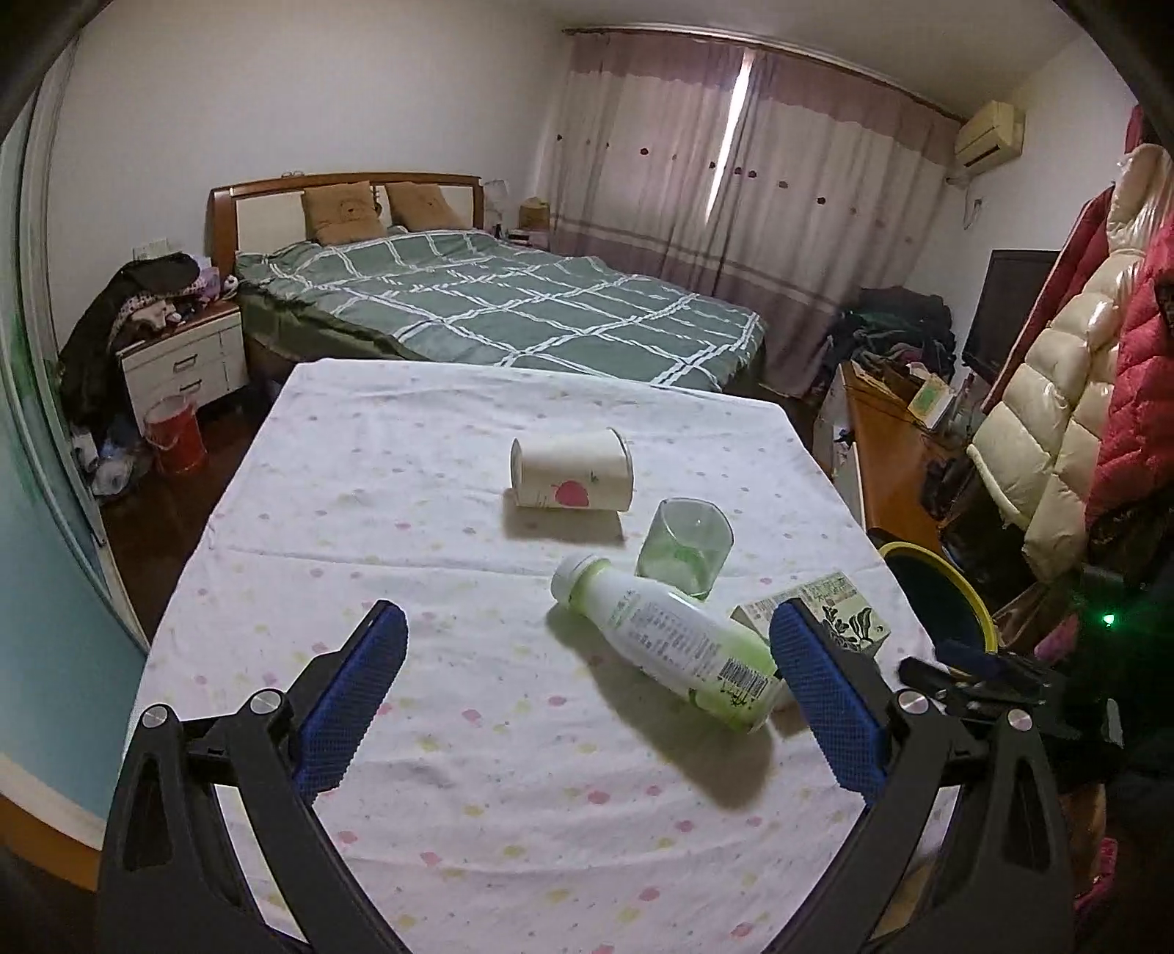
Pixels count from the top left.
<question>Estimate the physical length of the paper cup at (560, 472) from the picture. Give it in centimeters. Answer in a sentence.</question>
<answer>The physical length of the paper cup at (560, 472) comes to roughly 9.2 centimeters.</answer>
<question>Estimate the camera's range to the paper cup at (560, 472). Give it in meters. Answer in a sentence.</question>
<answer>From the viewpoint of this photo, the paper cup at (560, 472) is 0.335 meters away.</answer>
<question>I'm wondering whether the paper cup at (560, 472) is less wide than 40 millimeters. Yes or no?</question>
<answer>no</answer>
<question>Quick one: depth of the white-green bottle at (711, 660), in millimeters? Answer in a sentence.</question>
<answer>In this image, the depth of the white-green bottle at (711, 660) is roughly 211 millimeters.</answer>
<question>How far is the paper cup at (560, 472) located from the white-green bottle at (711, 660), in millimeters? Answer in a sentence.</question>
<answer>The white-green bottle at (711, 660) lies at a distance from the paper cup at (560, 472) of about 179 millimeters.</answer>
